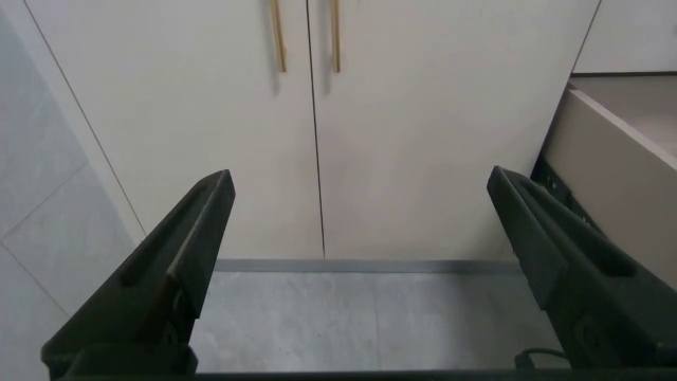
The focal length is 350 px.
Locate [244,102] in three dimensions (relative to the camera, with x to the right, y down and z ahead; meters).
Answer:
(-0.143, -0.141, 0.535)

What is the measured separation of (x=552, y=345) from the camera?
28.23 inches

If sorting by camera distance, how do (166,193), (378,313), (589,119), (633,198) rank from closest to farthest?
(633,198) → (589,119) → (166,193) → (378,313)

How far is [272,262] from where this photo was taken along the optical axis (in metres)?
0.83

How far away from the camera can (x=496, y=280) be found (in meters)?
0.83

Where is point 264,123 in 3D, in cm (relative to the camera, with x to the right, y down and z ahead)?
(-11.7, -11.3, 55.8)

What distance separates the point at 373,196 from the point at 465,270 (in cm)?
36.5

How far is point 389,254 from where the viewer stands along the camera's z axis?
0.76 meters

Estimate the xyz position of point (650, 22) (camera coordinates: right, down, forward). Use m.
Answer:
(0.412, -0.224, 0.452)

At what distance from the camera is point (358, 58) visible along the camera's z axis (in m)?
0.49

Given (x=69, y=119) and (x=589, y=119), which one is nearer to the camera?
(x=589, y=119)

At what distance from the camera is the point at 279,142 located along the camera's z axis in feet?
1.91

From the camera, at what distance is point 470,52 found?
1.577 ft

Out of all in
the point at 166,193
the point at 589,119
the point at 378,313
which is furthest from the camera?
the point at 378,313

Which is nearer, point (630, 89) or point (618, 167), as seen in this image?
point (618, 167)

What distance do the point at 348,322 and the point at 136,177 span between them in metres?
0.52

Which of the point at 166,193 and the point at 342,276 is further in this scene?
the point at 342,276

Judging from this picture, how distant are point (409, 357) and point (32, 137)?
0.76 meters

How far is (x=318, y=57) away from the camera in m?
0.49

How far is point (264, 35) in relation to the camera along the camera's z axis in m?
0.47

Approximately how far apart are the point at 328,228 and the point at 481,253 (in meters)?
0.34

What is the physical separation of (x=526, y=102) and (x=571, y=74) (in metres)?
0.07

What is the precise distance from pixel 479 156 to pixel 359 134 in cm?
21.0
